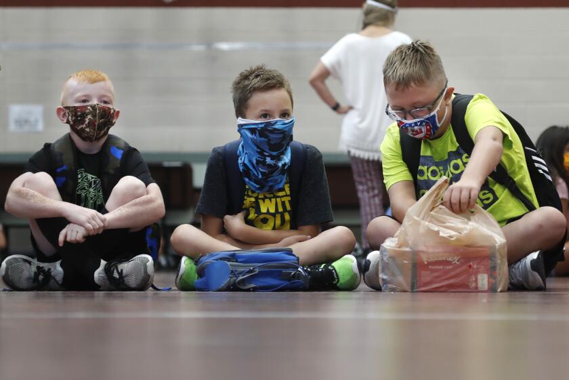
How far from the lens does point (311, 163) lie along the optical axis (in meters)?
5.61

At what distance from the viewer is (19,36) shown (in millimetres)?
13099

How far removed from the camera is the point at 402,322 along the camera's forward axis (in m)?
2.98

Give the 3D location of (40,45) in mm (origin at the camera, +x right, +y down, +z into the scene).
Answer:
(-2076, -1233, 13052)

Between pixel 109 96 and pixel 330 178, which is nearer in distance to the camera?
pixel 109 96

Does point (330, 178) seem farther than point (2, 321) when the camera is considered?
Yes

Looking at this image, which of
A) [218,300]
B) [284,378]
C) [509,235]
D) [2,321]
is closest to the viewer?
[284,378]

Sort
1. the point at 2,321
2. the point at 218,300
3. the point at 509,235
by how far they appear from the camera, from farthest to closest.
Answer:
the point at 509,235, the point at 218,300, the point at 2,321

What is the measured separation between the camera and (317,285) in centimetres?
516

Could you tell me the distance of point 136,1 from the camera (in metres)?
13.0

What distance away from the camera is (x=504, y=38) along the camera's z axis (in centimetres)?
1284

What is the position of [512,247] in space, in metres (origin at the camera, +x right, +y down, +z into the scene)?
(0.76, 0.19, 5.08)

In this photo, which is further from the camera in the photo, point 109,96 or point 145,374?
point 109,96

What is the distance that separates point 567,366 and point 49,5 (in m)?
11.4

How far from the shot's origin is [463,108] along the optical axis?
5318 mm

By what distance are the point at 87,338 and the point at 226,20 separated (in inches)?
415

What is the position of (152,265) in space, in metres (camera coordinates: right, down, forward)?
(-0.44, 0.25, 5.15)

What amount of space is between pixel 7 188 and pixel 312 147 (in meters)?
7.43

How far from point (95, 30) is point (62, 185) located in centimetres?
773

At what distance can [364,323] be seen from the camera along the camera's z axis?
2.97 metres

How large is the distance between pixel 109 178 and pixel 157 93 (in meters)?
7.51

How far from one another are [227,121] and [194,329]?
1022cm

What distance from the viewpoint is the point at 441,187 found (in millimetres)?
4742
